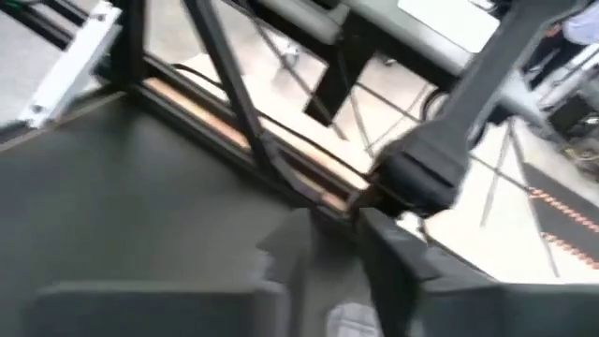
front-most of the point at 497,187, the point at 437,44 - The point at 437,44
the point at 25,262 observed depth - 0.238 m
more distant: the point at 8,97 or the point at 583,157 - The point at 583,157
